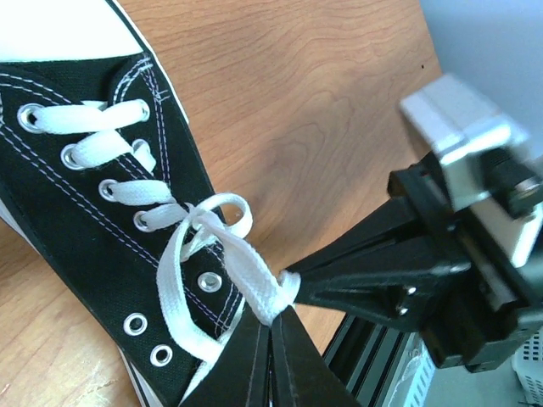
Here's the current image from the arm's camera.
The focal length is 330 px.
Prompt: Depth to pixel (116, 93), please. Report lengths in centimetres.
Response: Approximately 12.9 cm.

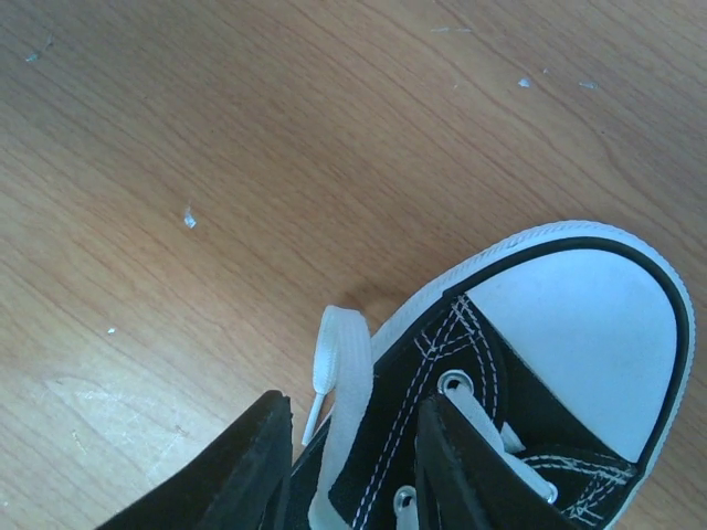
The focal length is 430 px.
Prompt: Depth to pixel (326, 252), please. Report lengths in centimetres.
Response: Approximately 16.0 cm.

